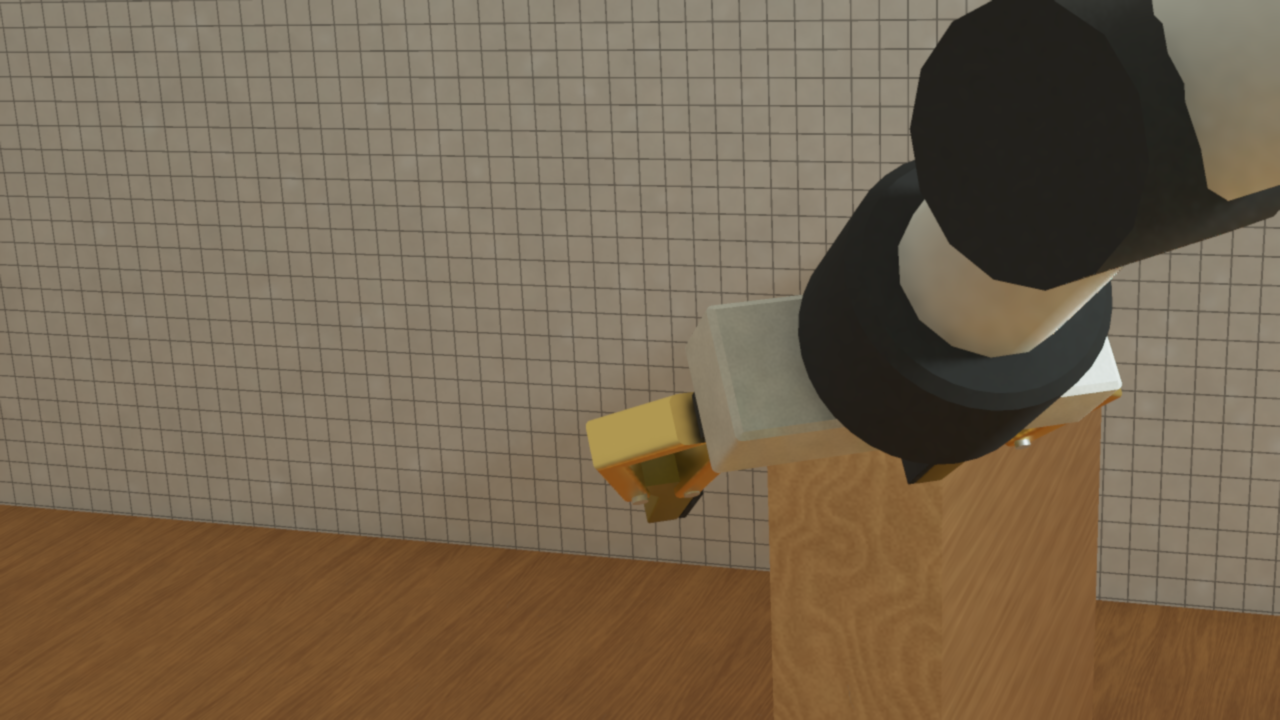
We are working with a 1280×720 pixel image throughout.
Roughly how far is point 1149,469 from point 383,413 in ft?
3.540

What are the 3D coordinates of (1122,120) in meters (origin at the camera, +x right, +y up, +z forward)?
(0.082, 0.041, 0.310)

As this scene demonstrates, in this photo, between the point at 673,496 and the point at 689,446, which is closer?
the point at 689,446

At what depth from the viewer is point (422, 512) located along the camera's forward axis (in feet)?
8.802

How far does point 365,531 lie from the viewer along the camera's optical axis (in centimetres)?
272.4

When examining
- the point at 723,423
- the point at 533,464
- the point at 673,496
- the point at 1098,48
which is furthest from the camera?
the point at 533,464

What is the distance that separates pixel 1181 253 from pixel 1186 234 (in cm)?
198.5

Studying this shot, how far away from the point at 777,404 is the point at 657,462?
77 millimetres

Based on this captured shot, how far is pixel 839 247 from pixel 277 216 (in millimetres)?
2278

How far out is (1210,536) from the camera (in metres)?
2.326

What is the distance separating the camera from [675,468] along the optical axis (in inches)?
19.91

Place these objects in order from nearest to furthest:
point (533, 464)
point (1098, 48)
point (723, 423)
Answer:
point (1098, 48)
point (723, 423)
point (533, 464)

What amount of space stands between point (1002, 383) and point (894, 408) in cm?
2.6

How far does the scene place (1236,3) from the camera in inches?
12.17

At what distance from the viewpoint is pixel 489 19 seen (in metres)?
2.425

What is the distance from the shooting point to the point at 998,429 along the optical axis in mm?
414

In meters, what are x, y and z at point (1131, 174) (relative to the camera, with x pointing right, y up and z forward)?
(0.084, 0.032, 0.311)

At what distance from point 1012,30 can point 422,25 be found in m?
2.199

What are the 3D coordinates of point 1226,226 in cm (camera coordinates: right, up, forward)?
(11.1, 2.5, 34.4)

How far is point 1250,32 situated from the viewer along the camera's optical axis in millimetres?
306

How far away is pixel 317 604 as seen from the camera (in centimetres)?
249.6

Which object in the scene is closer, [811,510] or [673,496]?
[673,496]
